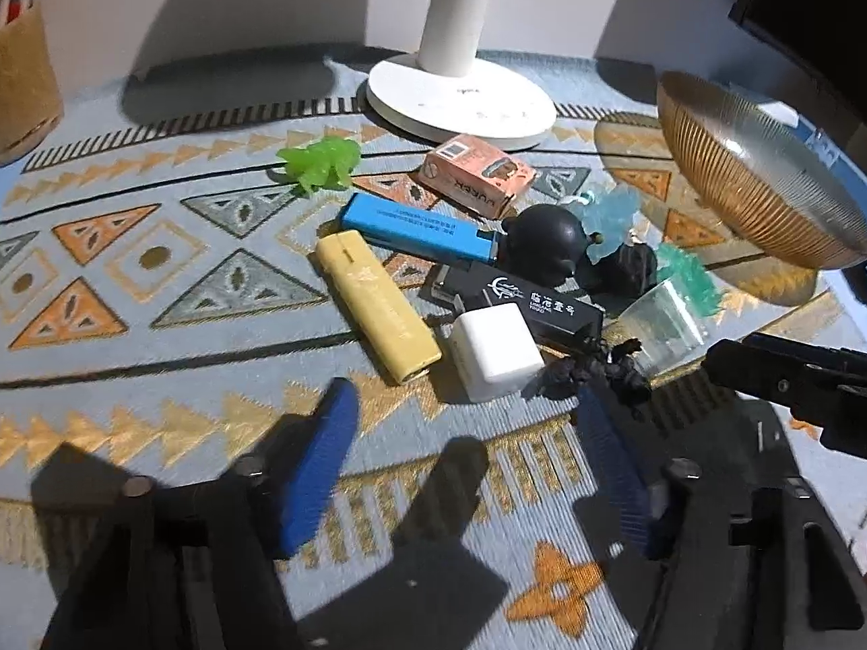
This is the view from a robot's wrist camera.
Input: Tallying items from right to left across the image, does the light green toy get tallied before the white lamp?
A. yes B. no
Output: B
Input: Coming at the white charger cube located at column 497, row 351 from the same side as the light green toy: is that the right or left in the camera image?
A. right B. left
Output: B
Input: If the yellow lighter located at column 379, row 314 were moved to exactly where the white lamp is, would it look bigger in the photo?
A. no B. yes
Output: A
